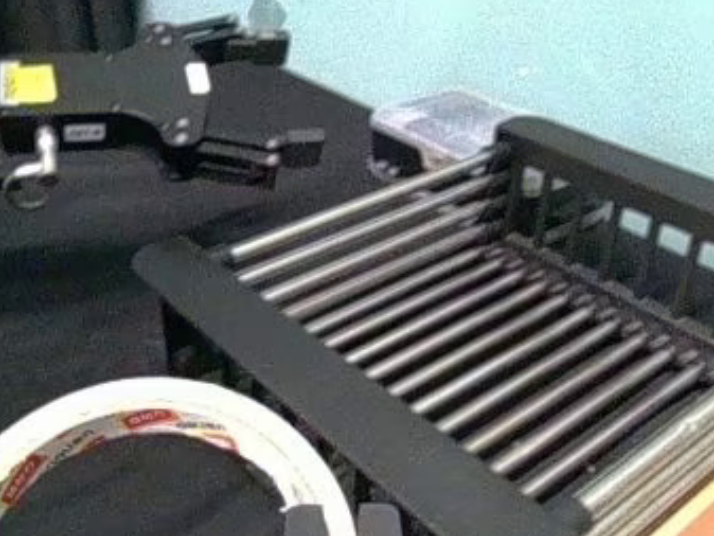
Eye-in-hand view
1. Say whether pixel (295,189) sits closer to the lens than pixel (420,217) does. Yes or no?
No
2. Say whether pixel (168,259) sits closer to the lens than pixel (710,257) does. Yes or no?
Yes
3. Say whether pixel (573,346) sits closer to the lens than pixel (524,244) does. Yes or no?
Yes
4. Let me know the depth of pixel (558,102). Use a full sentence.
The scene depth at pixel (558,102) is 600 millimetres.
